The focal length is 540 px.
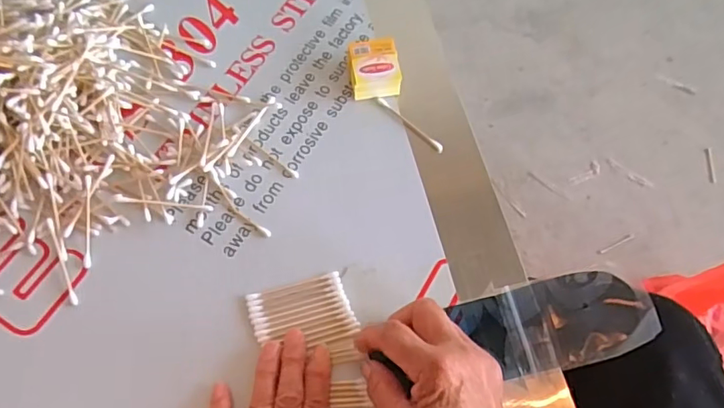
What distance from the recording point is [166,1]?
510mm

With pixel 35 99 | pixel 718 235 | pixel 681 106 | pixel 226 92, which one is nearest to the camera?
pixel 35 99

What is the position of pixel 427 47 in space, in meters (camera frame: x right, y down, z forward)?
(0.060, -0.144, 0.493)

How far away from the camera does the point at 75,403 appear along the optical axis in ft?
1.226

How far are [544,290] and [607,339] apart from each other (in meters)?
0.053

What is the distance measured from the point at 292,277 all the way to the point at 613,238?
688mm

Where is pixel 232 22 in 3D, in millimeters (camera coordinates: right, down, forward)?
(-121, -170, 503)

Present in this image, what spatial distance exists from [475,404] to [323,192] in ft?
0.660

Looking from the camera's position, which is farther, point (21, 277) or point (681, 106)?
point (681, 106)

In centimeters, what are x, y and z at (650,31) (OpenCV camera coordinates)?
(58.6, -35.1, 109.0)

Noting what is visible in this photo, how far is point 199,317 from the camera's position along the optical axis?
39.9 centimetres

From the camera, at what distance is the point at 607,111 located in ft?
3.298

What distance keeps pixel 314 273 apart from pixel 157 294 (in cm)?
11.9

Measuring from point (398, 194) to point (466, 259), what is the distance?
7.6 cm

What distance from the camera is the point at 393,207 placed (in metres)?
0.438

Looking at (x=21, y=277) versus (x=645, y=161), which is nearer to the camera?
(x=21, y=277)

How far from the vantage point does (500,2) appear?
1104 millimetres

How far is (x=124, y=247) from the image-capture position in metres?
0.415

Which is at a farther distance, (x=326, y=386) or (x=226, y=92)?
(x=226, y=92)

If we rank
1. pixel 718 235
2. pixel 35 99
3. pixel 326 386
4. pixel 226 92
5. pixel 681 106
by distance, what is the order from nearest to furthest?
pixel 326 386 < pixel 35 99 < pixel 226 92 < pixel 718 235 < pixel 681 106

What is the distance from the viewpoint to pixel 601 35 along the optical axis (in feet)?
3.513

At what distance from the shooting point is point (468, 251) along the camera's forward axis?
0.421 m

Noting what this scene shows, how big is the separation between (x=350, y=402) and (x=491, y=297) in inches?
5.11
